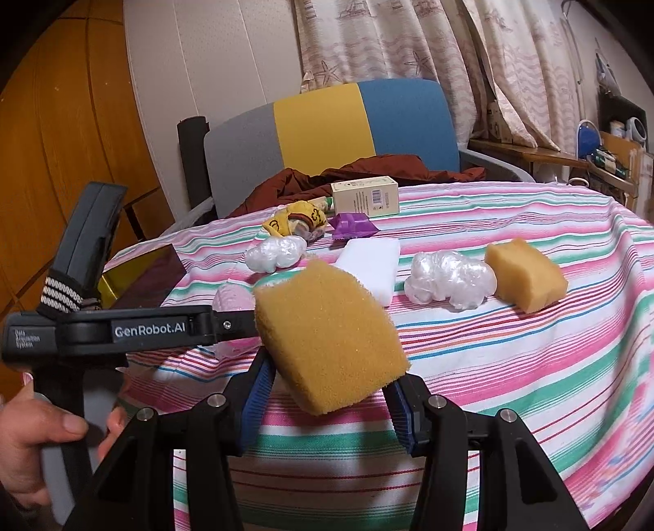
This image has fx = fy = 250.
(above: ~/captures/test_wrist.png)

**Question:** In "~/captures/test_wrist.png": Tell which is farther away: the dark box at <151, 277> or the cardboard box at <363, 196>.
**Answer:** cardboard box

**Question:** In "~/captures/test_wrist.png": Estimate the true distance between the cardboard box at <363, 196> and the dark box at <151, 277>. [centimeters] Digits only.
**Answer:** 31.4

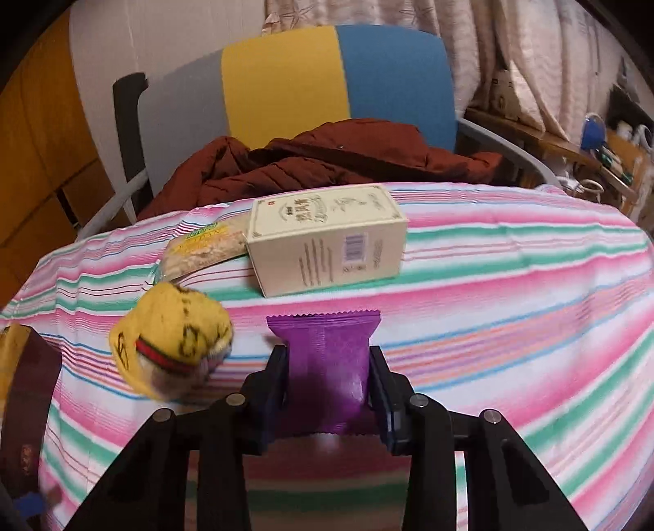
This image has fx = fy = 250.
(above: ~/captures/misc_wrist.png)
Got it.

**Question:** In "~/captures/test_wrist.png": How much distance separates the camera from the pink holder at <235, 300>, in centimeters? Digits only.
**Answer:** 20.6

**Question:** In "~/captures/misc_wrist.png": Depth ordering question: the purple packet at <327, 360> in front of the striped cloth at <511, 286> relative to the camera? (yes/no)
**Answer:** Yes

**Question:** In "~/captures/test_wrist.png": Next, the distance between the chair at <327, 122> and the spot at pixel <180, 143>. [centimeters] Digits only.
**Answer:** 79.8

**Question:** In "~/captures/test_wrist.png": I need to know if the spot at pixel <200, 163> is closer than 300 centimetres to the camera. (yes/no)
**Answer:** Yes

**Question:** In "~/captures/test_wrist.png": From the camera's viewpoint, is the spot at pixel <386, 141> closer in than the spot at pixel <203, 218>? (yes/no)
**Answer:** Yes

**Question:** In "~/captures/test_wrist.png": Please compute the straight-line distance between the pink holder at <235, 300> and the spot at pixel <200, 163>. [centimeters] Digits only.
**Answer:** 117.2

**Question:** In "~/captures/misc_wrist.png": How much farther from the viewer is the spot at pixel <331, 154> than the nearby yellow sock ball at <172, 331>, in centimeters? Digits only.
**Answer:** 24.8

